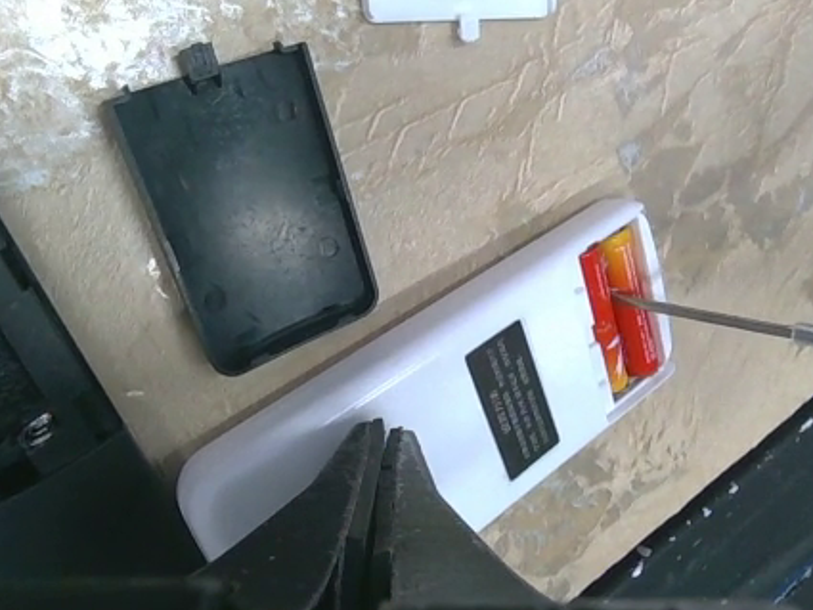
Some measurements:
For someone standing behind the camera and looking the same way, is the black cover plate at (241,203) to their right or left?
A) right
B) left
B) left
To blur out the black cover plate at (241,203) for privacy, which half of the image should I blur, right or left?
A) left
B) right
A) left
